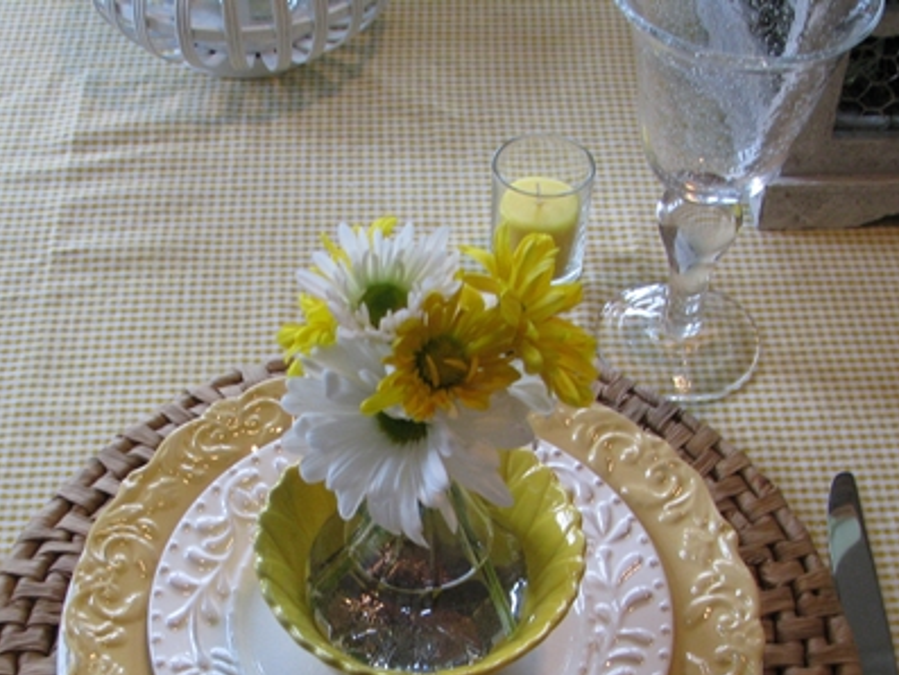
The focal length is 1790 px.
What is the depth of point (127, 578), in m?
0.77
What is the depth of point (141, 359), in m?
0.94
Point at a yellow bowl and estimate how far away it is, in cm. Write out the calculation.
Pixel: (521, 517)
Edges: (261, 590), (585, 565)
Apparent size = sqrt((585 - 261)**2 + (590 - 565)**2) = 325 px
Real size ~ 13.0 cm
Depth = focal length * real size / apparent size = 1790 * 13.0 / 325 = 71.6 cm
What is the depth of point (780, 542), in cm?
80.6
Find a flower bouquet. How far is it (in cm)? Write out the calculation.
Pixel: (429, 447)
Edges: (415, 669), (442, 229)
Apparent size = sqrt((442 - 415)**2 + (669 - 229)**2) = 441 px
Real size ~ 15.6 cm
Depth = focal length * real size / apparent size = 1790 * 15.6 / 441 = 63.3 cm
